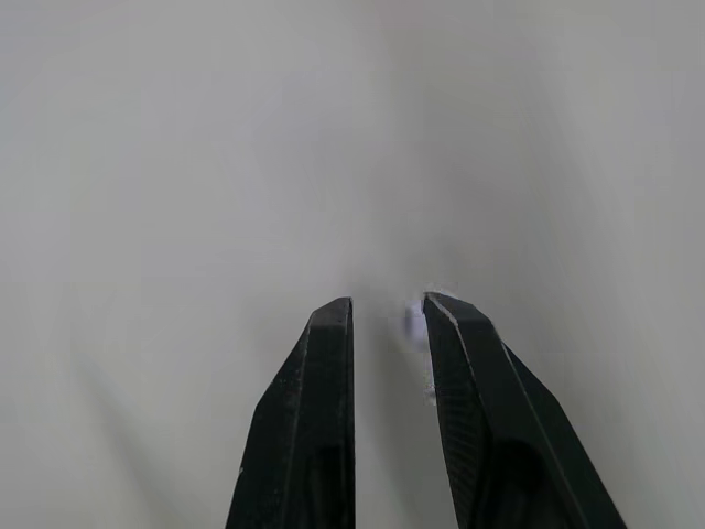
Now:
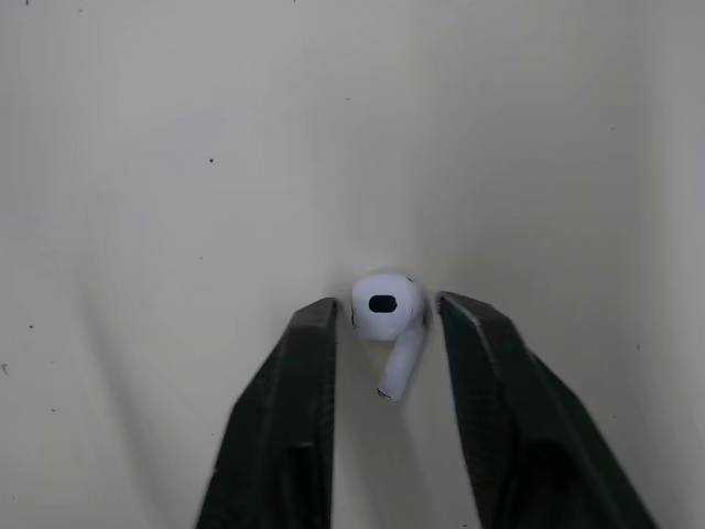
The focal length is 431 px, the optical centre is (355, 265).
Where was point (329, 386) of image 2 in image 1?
on the gripper
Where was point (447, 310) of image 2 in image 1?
on the gripper
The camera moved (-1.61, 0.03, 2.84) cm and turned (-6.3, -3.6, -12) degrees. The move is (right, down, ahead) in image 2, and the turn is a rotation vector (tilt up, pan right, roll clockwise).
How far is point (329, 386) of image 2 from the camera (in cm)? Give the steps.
Match in image 1: it moves with the camera, so can't triangulate
Estimated depth ~ 7.5 cm
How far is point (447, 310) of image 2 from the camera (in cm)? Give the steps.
Match in image 1: it moves with the camera, so can't triangulate
Estimated depth ~ 8.8 cm
